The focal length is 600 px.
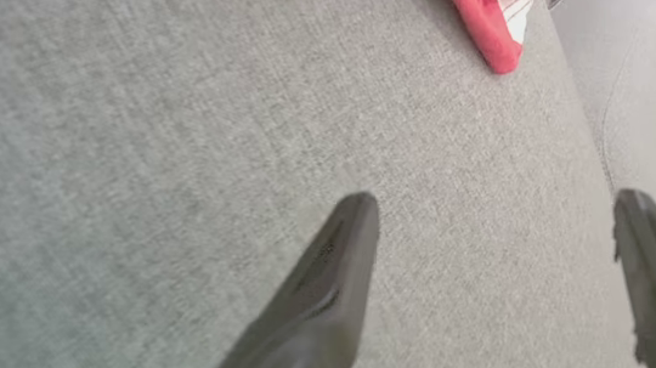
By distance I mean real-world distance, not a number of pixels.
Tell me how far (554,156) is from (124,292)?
0.227 metres

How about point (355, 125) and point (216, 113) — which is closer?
point (216, 113)

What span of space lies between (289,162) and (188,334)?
0.046 m

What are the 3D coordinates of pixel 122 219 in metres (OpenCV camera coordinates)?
(-0.037, 0.006, 0.126)

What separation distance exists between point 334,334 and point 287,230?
6.9 centimetres

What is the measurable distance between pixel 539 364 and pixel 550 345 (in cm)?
1.6

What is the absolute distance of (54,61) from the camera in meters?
0.121

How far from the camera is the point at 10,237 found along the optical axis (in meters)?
0.114

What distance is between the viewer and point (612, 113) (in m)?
0.630

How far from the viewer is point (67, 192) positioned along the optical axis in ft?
0.394

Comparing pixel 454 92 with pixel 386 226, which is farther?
pixel 454 92

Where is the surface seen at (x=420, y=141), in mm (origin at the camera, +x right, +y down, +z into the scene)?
(30, -14, 195)

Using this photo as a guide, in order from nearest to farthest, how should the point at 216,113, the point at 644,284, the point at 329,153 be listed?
1. the point at 644,284
2. the point at 216,113
3. the point at 329,153

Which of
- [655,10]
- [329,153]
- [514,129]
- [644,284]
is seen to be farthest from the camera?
[655,10]

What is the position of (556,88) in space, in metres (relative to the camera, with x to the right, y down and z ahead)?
(0.130, -0.056, 0.325)

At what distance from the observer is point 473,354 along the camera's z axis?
0.643 ft

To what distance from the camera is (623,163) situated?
60.0 cm

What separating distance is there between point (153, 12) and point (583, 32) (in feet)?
3.019

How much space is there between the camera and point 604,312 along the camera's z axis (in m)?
0.301

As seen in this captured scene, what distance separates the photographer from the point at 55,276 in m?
0.117

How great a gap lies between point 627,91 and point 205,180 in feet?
2.287

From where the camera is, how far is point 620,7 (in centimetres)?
103.3

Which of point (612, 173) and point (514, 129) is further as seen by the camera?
point (612, 173)
